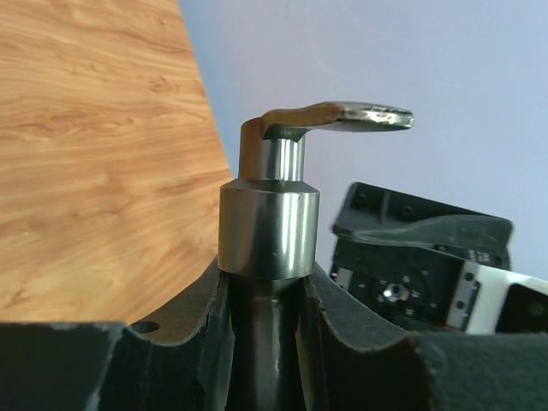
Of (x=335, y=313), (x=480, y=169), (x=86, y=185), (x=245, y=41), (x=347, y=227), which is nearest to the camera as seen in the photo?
(x=335, y=313)

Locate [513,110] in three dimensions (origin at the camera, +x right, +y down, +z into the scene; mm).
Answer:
(428, -171, 663)

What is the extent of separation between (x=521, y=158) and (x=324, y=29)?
44.2 centimetres

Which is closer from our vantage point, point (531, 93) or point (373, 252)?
point (373, 252)

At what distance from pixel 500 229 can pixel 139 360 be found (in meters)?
0.24

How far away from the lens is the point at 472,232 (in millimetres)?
220

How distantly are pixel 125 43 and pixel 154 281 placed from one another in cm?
36.8

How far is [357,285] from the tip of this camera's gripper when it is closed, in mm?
125

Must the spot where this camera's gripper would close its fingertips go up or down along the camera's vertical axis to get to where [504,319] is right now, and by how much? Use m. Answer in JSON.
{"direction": "down", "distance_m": 0.054}

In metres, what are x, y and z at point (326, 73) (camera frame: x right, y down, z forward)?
(0.106, -0.266, 0.747)

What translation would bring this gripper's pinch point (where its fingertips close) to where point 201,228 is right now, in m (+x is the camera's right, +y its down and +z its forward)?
(-0.124, 0.021, 0.498)

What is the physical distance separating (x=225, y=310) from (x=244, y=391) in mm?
28

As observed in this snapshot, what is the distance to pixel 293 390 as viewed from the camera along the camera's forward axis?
0.11 meters

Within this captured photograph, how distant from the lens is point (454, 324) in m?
0.24

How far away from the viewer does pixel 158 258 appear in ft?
1.73

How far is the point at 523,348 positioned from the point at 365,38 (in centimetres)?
77.2

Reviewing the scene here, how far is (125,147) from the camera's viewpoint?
516mm

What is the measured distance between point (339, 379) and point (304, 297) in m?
0.04

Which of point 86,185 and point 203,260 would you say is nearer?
point 86,185

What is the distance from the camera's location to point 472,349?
0.03m

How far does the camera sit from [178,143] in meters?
0.64

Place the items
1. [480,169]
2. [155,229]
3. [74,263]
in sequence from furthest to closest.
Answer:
[480,169] > [155,229] > [74,263]

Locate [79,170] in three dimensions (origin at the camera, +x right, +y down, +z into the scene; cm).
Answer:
(-23.1, -4.1, 43.4)

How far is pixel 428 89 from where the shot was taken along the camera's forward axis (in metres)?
0.70

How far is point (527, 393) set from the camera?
31 millimetres

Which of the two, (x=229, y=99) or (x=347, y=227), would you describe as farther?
(x=229, y=99)

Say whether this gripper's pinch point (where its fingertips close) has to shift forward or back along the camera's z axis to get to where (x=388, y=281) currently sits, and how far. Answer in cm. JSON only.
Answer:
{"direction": "forward", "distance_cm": 9.9}
